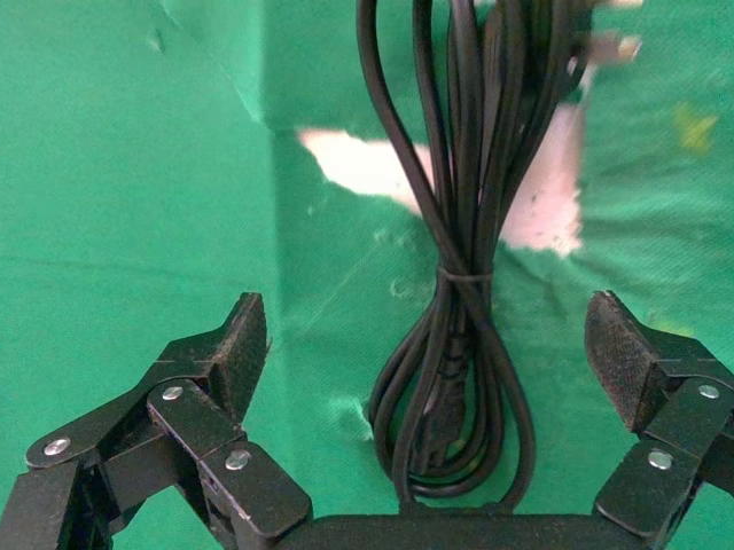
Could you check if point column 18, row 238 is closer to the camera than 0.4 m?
Yes
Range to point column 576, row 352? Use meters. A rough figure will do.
Around 0.18 m
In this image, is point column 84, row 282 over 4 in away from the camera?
Yes
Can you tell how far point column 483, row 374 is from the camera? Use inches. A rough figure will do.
Around 7 in
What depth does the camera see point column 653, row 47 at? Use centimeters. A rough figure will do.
Around 15 cm
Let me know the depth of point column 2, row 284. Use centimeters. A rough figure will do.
Around 27 cm
